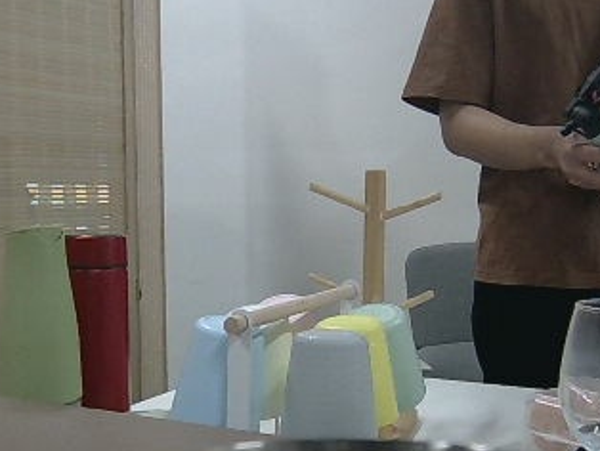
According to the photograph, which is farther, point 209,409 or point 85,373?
point 85,373

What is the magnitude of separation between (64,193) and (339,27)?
44.28 inches

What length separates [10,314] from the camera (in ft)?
2.42

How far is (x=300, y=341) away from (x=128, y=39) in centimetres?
139.4

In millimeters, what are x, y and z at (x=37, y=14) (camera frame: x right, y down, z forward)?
(-491, -393, 1690)

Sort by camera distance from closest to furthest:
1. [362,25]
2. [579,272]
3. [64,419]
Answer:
[64,419] < [579,272] < [362,25]

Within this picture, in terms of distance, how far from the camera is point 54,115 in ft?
5.69

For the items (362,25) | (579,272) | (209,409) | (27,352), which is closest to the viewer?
(209,409)

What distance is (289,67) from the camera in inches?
104.37

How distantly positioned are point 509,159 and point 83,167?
85.2 cm

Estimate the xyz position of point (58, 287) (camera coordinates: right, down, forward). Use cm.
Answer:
(-20.4, 5.2, 74.3)

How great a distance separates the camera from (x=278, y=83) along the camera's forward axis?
266.5 centimetres

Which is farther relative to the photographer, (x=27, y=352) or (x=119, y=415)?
(x=27, y=352)

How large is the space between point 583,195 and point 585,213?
0.093 ft

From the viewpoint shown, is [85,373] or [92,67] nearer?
[85,373]

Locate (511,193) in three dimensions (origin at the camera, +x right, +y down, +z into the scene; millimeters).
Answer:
(358, -52, 1530)

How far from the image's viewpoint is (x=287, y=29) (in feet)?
8.67

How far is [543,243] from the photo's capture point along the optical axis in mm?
1505

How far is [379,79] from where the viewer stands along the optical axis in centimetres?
256.1

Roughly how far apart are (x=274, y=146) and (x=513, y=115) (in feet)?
4.05

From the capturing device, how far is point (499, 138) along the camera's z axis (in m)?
1.47

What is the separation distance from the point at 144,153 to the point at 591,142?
1064 millimetres

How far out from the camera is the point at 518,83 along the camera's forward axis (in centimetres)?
151.4
